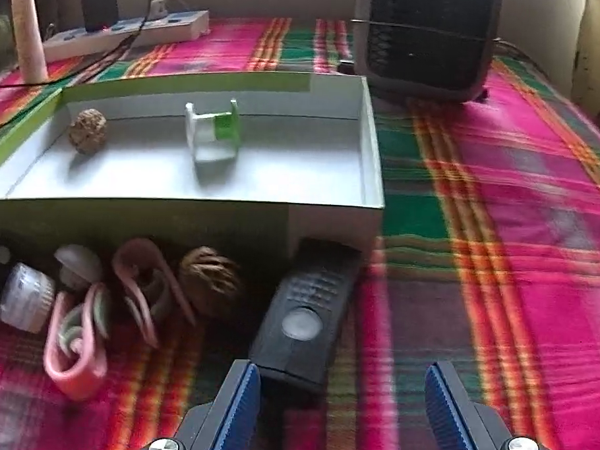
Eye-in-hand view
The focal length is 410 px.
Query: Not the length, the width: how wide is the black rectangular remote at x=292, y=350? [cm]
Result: 2.5 centimetres
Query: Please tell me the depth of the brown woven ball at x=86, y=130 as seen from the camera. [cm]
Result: 22.0 centimetres
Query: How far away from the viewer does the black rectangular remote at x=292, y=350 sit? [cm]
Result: 13.1 centimetres
